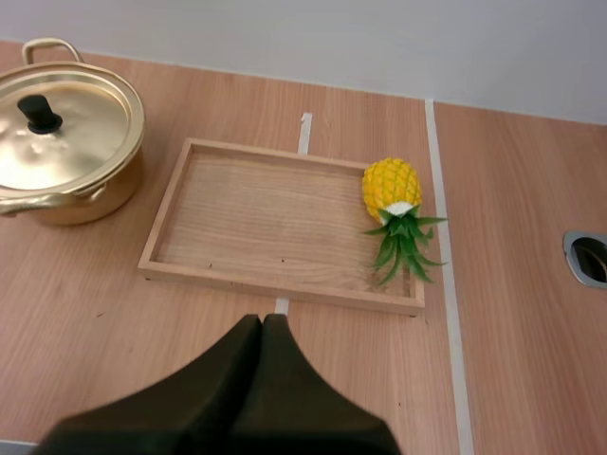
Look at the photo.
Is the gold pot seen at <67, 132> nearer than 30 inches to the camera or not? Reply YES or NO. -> YES
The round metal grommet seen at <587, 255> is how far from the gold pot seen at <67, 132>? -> 21.5 inches
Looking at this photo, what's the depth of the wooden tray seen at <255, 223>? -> 14.9 inches
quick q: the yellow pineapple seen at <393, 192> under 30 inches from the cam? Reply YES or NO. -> YES
